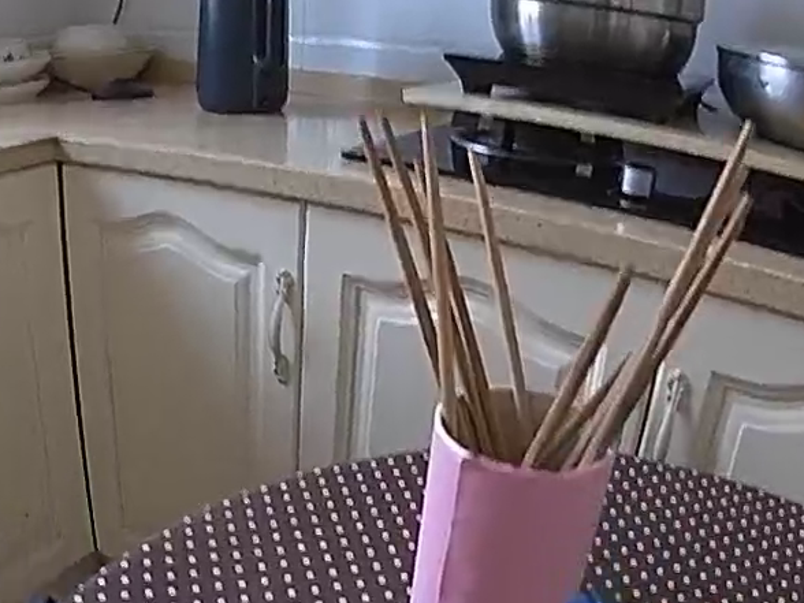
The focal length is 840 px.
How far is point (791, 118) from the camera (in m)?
0.741
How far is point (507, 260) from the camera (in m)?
0.787
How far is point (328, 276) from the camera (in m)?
0.915
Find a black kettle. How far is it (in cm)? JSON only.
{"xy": [242, 58], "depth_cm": 116.4}
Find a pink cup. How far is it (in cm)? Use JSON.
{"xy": [501, 551], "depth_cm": 33.6}
